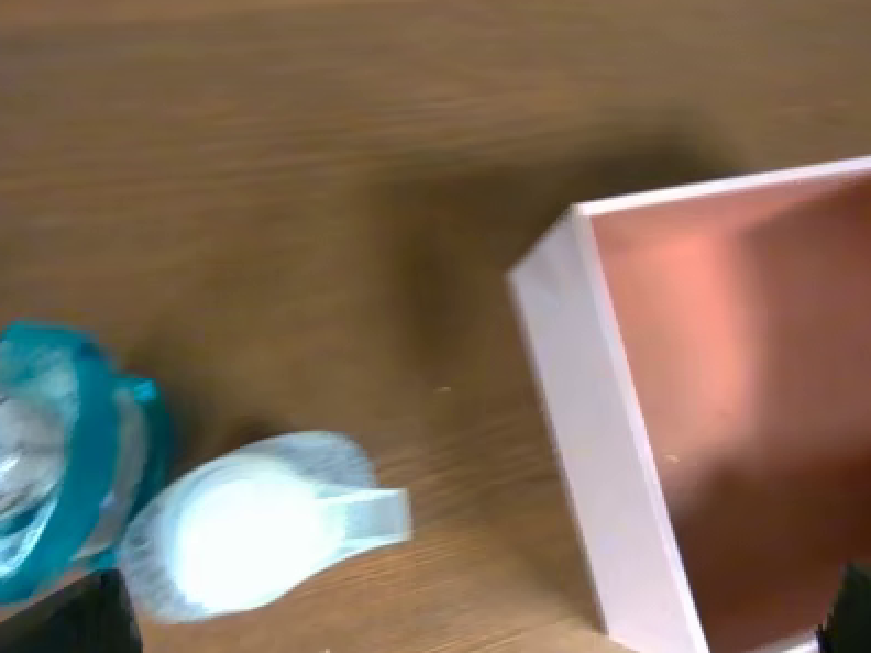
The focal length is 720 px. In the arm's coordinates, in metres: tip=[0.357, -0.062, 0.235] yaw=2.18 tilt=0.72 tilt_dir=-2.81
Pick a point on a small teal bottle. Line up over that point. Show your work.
Small teal bottle: pixel (5, 473)
Spot straight below the gripper: (359, 546)
Gap right in the image ≈ -0.088 m
Gap up in the image ≈ 0.020 m
Image right, in the arm's axes = (cos(yaw), sin(yaw)) = (cos(2.18), sin(2.18)) = (-0.572, 0.820)
Image up, in the arm's axes = (-sin(yaw), cos(yaw)) = (-0.820, -0.572)
Move = gap right × image right + gap up × image up = -0.088 × (-0.572, 0.820) + 0.020 × (-0.820, -0.572) = (0.034, -0.084) m
New position = tip + move = (0.357, -0.062) + (0.034, -0.084) = (0.391, -0.146) m
Distance to move = √(0.034² + (-0.084)²) = 0.091 m
Lined up before moving (within 0.02 m)? 0.091 ≥ 0.02, so no
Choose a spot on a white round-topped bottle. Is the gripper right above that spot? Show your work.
White round-topped bottle: pixel (256, 533)
Spot straight below the gripper: (359, 546)
Gap right in the image ≈ -0.035 m
Gap up in the image ≈ 0.008 m
Image right, in the arm's axes = (cos(yaw), sin(yaw)) = (cos(2.18), sin(2.18)) = (-0.572, 0.820)
Image up, in the arm's axes = (-sin(yaw), cos(yaw)) = (-0.820, -0.572)
Move = gap right × image right + gap up × image up = -0.035 × (-0.572, 0.820) + 0.008 × (-0.820, -0.572) = (0.013, -0.033) m
New position = tip + move = (0.357, -0.062) + (0.013, -0.033) = (0.370, -0.095) m
Distance to move = √(0.013² + (-0.033)²) = 0.035 m
Lined up (within 0.02 m)? 0.035 ≥ 0.02, so no
